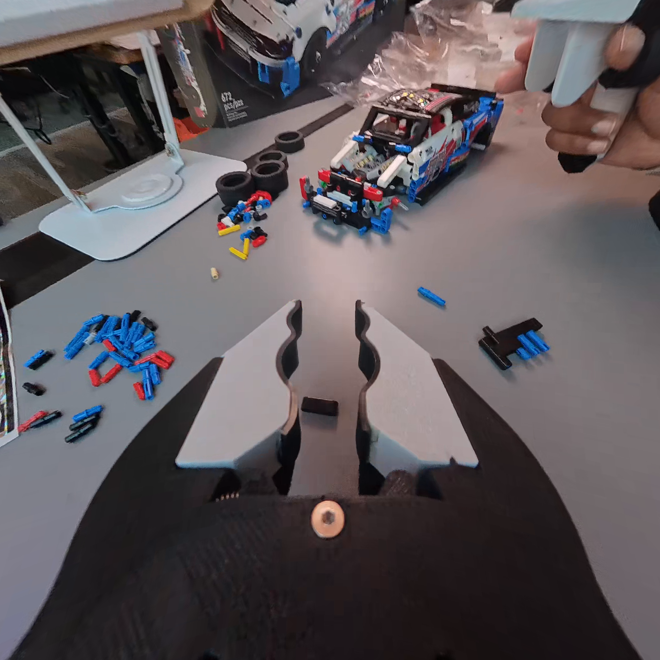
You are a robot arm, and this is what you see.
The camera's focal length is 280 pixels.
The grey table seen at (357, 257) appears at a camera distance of 26 cm.
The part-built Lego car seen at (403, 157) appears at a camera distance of 28 cm.
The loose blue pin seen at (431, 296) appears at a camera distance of 22 cm.
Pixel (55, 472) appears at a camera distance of 17 cm.
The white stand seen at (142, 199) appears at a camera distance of 34 cm.
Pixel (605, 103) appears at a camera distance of 22 cm.
